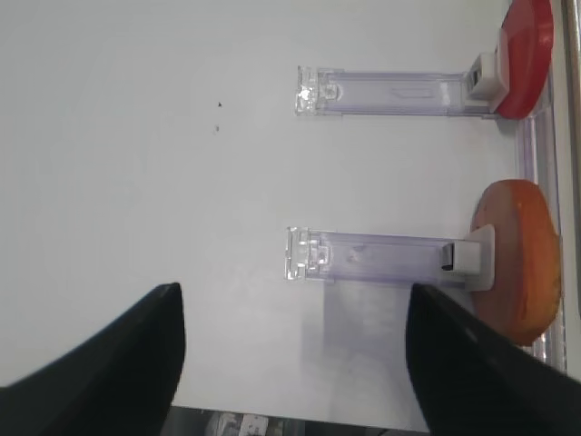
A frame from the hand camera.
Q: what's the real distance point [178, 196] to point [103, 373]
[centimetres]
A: ~27.8 centimetres
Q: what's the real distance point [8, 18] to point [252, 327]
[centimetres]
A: ~34.3 centimetres
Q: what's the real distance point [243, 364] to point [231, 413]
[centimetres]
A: ~3.4 centimetres
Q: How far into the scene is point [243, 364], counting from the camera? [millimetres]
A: ~316 millimetres
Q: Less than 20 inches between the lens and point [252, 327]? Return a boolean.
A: true
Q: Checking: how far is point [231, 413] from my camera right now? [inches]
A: ~12.3 inches
